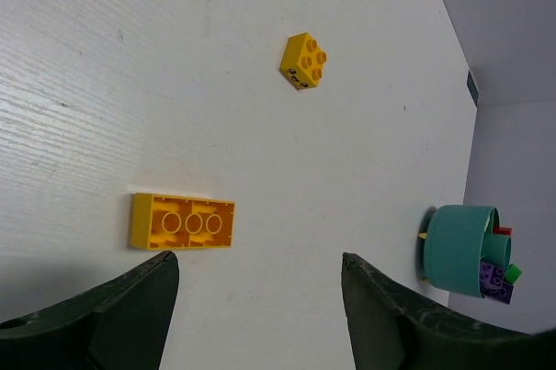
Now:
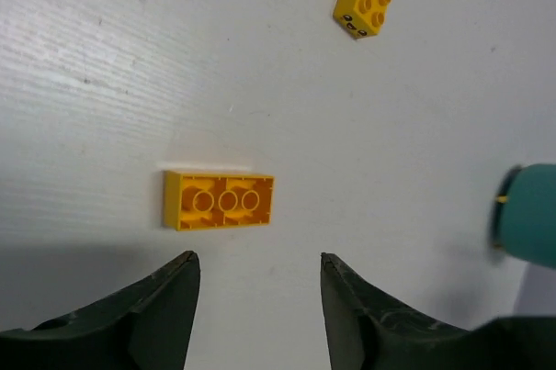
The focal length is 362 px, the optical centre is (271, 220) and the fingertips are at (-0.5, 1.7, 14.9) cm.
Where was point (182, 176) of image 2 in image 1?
[153, 197]
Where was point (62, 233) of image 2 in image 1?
[27, 252]
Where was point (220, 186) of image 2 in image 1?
[187, 209]
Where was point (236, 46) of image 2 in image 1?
[199, 86]
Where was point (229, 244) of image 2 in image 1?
[191, 269]
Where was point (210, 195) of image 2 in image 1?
[178, 216]
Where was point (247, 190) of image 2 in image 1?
[211, 214]
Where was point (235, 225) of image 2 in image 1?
[200, 247]
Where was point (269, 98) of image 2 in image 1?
[227, 134]
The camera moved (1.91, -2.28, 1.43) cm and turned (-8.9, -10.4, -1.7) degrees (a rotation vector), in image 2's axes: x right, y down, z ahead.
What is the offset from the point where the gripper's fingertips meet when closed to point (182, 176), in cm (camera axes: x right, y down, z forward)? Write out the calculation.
Match in image 1: (153, 197)
Lens distortion: small
With the camera's turn undone = (153, 197) rotated by (8.9, 10.4, 1.7) degrees = (222, 139)
Shift in x = 222 - 182 = 40 px
Pixels from centre = 222 - 271 = -49 px
Depth = (focal length · move right - pixels from centre · move ahead) / shift = (362 · 1.91 - (-49) · 1.43) / 40 = (691.42 - (-70.07)) / 40 = 761.49 / 40 = 19.0 cm
Right of the camera = (x - centre x) · depth / focal length = (182 - 271) · 19.0 / 362 = -4.7 cm
Down from the camera = (y - centre y) · depth / focal length = (176 - 220) · 19.0 / 362 = -2.3 cm
From the fingertips = (right, down, depth) - fingertips = (-4.7, -2.3, 19.0) - (-0.5, 1.7, 14.9) = (-4.2, -4.0, 4.1) cm
Between the fingers? no
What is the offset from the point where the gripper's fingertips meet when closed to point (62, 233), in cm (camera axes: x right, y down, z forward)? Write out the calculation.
Match in image 1: (27, 252)
Lens distortion: small
With the camera's turn undone = (27, 252) rotated by (8.9, 10.4, 1.7) degrees = (113, 189)
Shift in x = 113 - 62 = 51 px
Pixels from centre = 113 - 271 = -158 px
Depth = (focal length · move right - pixels from centre · move ahead) / shift = (362 · 1.91 - (-158) · 1.43) / 51 = (691.42 - (-225.94)) / 51 = 917.36 / 51 = 18.0 cm
Right of the camera = (x - centre x) · depth / focal length = (62 - 271) · 18.0 / 362 = -10.4 cm
Down from the camera = (y - centre y) · depth / focal length = (233 - 220) · 18.0 / 362 = 0.6 cm
From the fingertips = (right, down, depth) - fingertips = (-10.4, 0.6, 18.0) - (-0.5, 1.7, 14.9) = (-9.9, -1.1, 3.1) cm
Between the fingers? no
